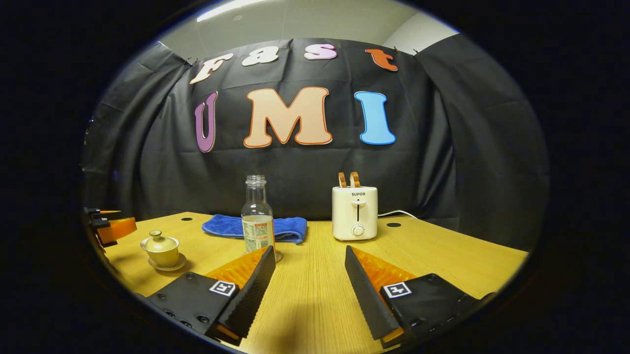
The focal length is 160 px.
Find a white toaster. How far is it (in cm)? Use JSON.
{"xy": [355, 199], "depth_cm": 39.2}
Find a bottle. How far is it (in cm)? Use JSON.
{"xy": [257, 213], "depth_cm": 26.3}
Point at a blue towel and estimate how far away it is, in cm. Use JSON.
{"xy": [224, 225], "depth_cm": 46.1}
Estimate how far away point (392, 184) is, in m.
0.612
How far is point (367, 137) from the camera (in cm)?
60.9
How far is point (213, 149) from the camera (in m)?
0.644
